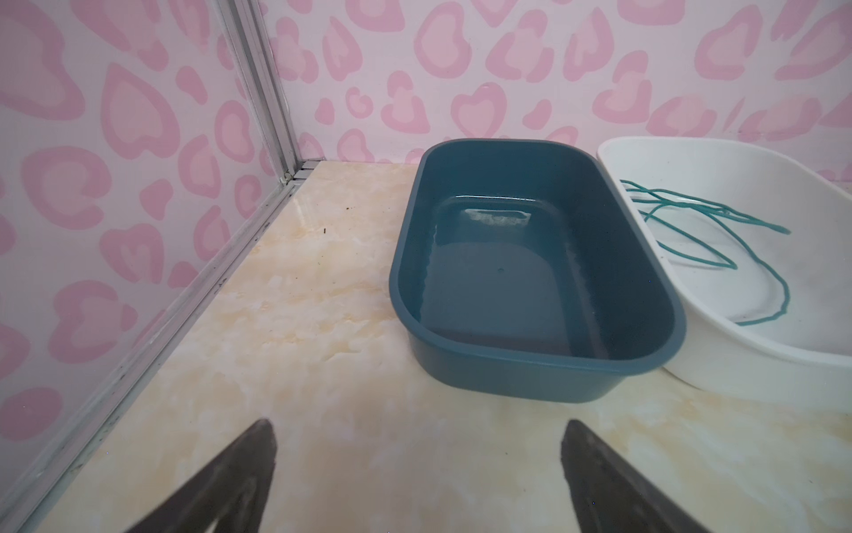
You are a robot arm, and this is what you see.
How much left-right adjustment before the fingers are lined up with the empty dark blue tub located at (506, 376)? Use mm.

52 mm right

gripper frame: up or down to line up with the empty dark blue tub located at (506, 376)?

down

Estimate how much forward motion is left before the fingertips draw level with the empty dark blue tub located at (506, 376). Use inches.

2.3 in

